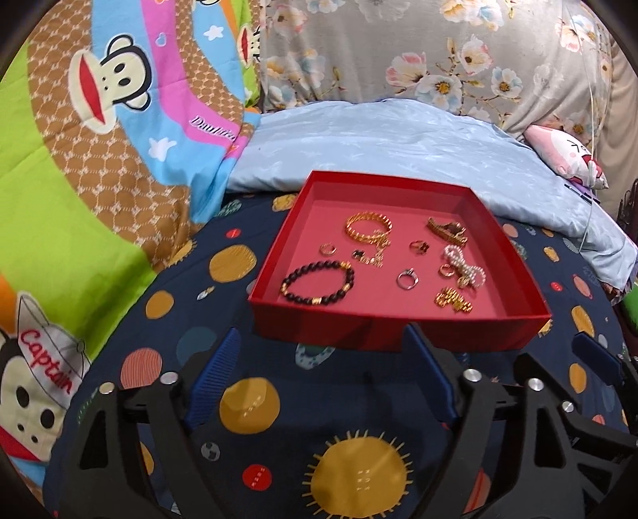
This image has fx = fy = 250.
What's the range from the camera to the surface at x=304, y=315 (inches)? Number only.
6

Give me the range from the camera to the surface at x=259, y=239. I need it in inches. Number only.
12

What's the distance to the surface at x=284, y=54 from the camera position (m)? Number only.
0.78

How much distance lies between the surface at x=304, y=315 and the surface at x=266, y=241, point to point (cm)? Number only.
16

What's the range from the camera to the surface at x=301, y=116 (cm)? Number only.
74

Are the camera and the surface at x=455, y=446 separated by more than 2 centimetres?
yes

